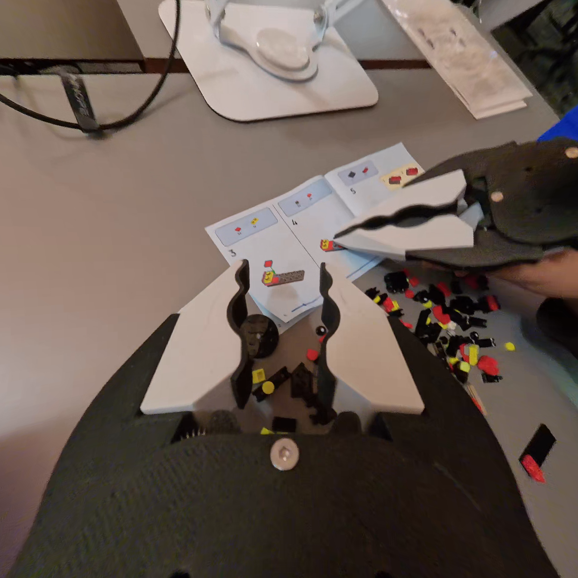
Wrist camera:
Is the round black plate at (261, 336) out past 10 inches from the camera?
No
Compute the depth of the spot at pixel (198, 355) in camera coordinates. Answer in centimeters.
7.7 centimeters
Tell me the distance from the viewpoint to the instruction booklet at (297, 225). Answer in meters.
0.217 meters
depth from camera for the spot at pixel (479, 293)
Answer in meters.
0.258 meters
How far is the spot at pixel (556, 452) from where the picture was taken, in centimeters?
22.2 centimeters
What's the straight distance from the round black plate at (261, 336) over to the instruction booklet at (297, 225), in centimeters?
10.4 centimeters
